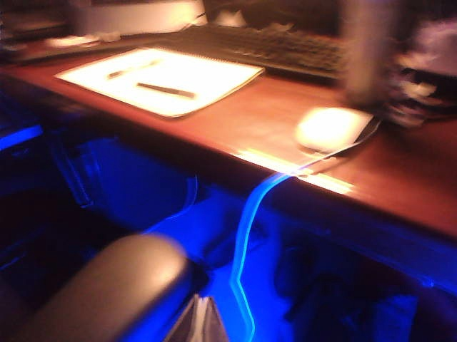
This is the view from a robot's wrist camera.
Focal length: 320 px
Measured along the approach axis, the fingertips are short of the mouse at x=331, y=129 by 12.1 inches.
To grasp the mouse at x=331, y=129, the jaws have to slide right.
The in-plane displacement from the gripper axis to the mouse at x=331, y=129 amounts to 4.9 inches right and 2.6 inches down.
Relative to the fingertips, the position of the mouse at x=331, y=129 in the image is higher.
